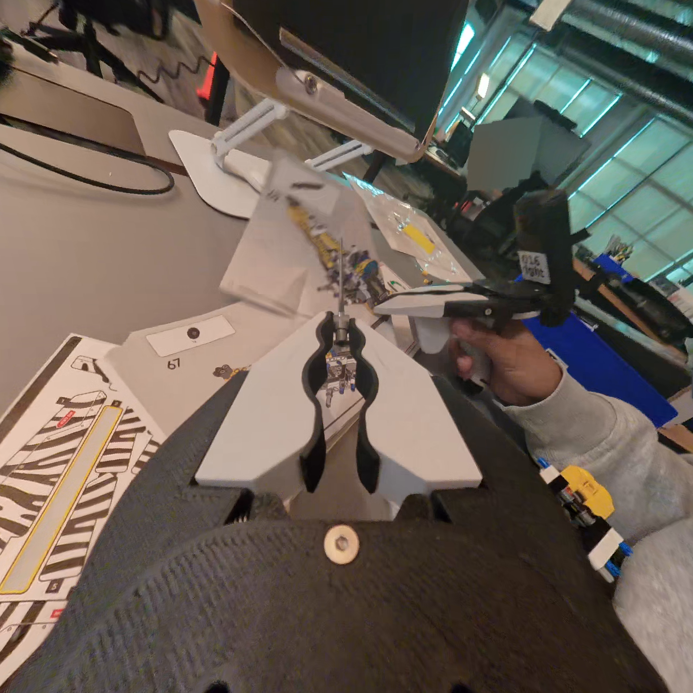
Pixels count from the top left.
Prompt: Estimate the true distance between the blue bin located at column 600, row 371 and the zebra-striped sticker sheet located at column 56, row 469.
Response: ~593 millimetres.

Prompt: Estimate the true distance between the raised page located at column 296, row 240 and point column 493, row 316.
Response: ~186 millimetres.

Prompt: Estimate the true distance between point column 586, row 489 and point column 70, row 588.
Response: ~329 millimetres.

Prompt: Estimate the true distance between point column 630, row 21 and point column 648, row 352.
Response: ~6113 millimetres.

